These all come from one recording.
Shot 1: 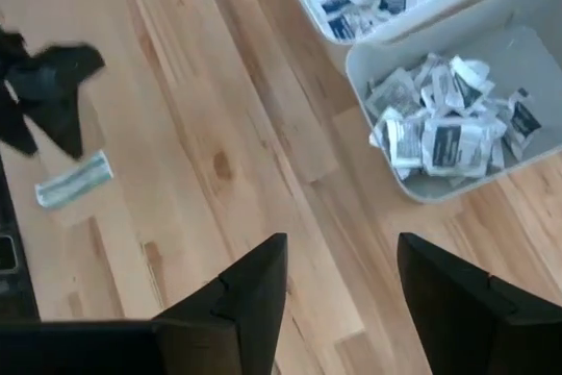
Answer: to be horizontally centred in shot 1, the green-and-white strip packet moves right.
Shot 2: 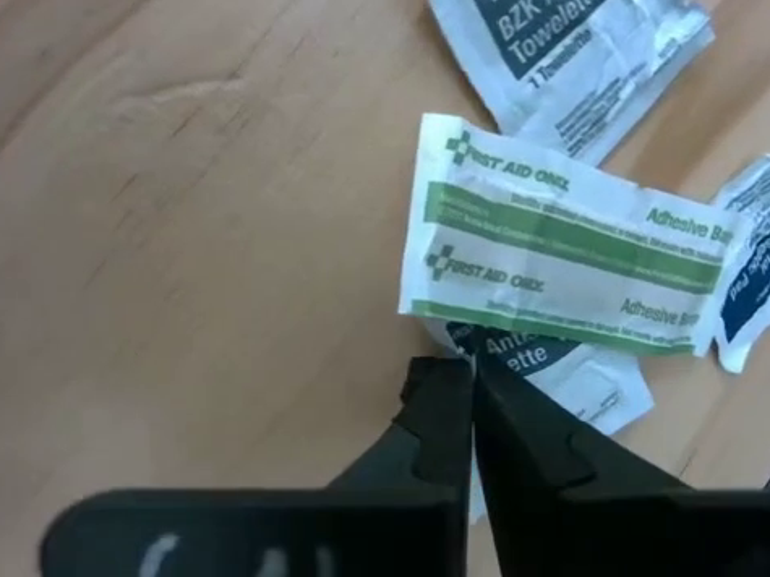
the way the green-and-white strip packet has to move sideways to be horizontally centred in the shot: left.
